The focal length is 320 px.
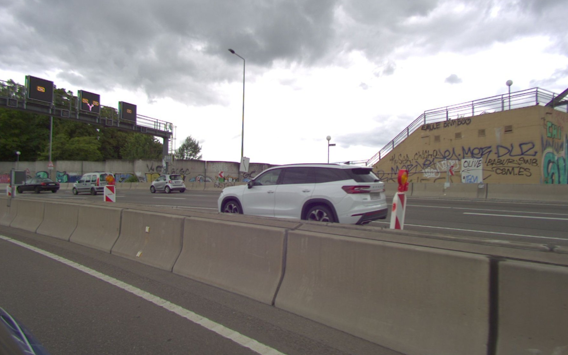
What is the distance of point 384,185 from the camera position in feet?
20.2

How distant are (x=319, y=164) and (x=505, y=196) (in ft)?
40.5

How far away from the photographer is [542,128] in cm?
1583

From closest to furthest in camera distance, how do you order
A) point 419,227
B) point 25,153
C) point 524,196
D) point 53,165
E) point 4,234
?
point 419,227 < point 4,234 < point 524,196 < point 53,165 < point 25,153

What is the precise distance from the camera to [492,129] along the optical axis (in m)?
17.5

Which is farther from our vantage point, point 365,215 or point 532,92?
point 532,92

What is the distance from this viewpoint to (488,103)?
18.1 m

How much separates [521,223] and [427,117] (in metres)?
13.8

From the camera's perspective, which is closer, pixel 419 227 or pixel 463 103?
pixel 419 227

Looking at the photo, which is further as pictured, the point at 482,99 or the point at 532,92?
the point at 482,99

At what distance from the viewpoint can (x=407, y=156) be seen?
878 inches

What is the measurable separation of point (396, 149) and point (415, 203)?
1837cm

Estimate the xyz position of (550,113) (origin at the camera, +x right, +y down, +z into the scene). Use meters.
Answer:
(12.99, -3.04, 15.96)

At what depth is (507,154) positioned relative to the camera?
16935 millimetres

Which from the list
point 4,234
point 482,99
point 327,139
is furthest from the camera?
point 327,139

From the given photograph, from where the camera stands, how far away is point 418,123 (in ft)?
71.9

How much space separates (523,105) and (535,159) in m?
2.71

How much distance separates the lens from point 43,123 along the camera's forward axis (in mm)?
52152

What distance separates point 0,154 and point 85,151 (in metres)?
16.1

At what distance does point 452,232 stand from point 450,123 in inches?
562

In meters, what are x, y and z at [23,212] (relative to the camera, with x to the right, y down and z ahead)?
(-7.59, 0.98, 9.14)

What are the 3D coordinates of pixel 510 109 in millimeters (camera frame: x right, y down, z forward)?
(11692, -3409, 16861)

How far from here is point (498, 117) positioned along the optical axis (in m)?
17.3
